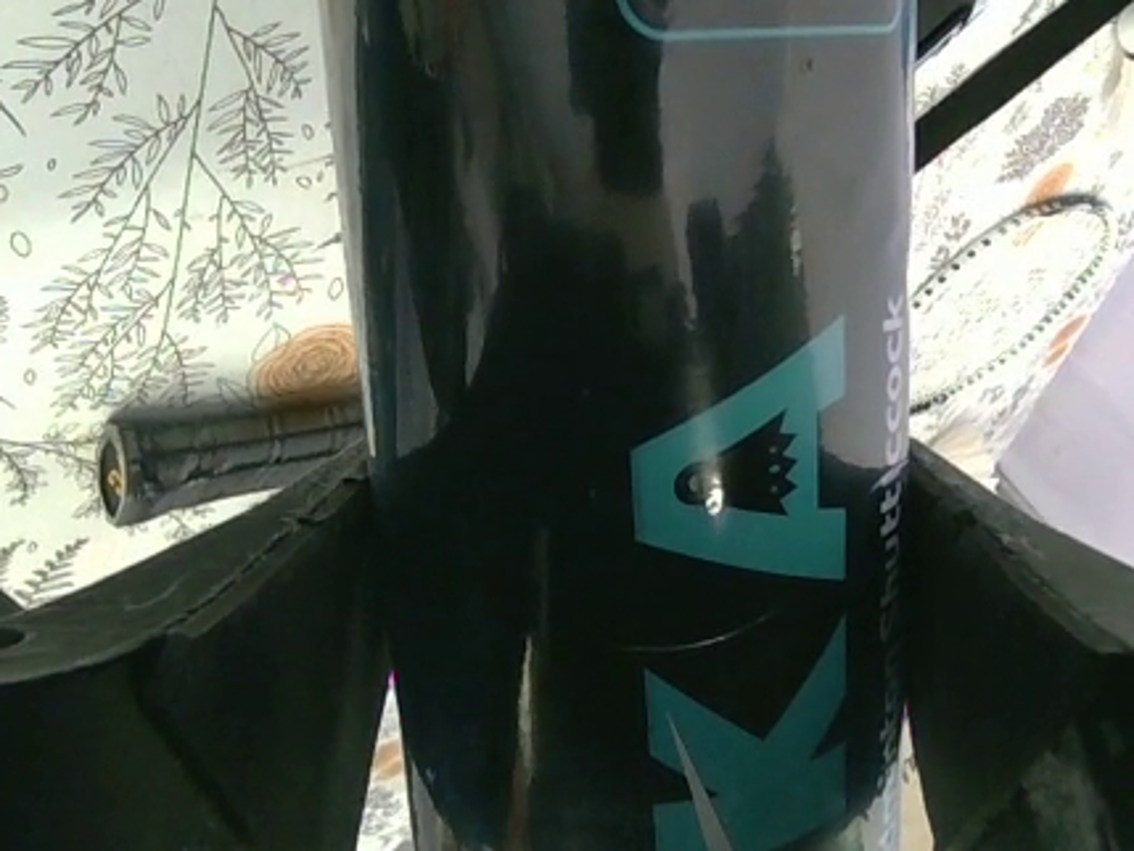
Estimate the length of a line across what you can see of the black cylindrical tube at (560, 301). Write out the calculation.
Physical span ≈ 5.8 cm
Edge pixels: (358, 301), (902, 301)
Apparent span = 902 − 358 = 544 px
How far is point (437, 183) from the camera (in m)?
0.097
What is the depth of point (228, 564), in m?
0.091
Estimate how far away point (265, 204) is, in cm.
27.4
